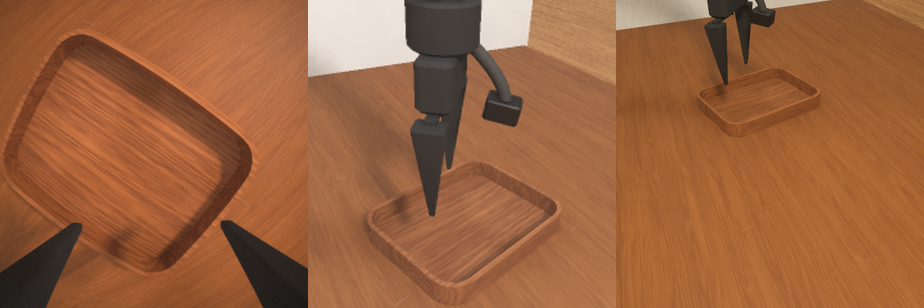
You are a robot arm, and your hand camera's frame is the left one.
1. Between the tray at (124, 154) and point (287, 141), what's the distance? In m, please. Round it. Answer in a sentence.
It's about 0.19 m.
2. Tell me the distance from the viewpoint to the tray at (124, 154). In m, please. Round it. Tell me briefly.
Roughly 0.20 m.
3. What distance is point (212, 44) from the camera at? In m, please. Round it. Tell me briefly.
0.18 m.
4. How far is point (71, 130) from me, looking through this camera? In m, please. Round it. Answer in a sentence.
It's about 0.19 m away.
5. Guess how far point (173, 264) is from the lens. In m, please. Round it. Answer in a sentence.
It's 0.19 m away.
6. Looking at this photo, what's the depth of point (287, 141)? In m, please. Round it. Tell me briefly.
Approximately 0.19 m.
